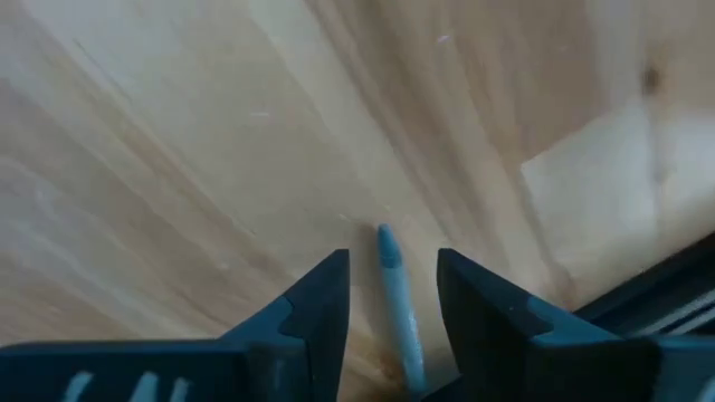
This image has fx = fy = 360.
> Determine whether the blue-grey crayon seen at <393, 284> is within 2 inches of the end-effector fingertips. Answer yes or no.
Yes.
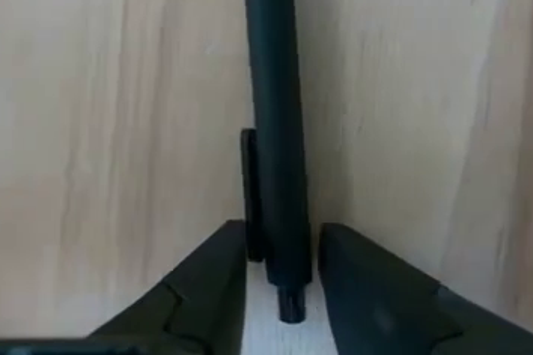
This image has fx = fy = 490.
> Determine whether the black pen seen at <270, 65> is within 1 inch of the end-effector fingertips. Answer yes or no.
No.
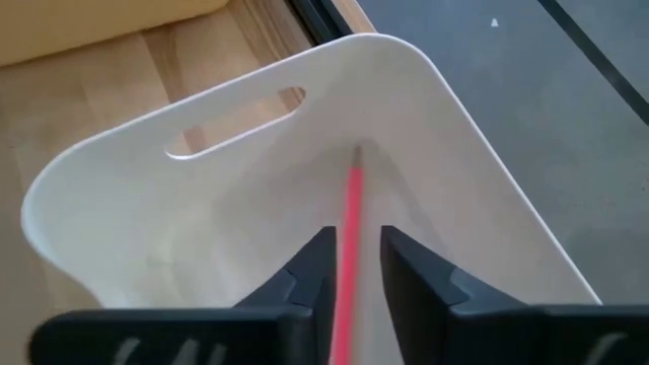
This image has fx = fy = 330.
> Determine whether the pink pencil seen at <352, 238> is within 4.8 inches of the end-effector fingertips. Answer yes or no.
Yes.
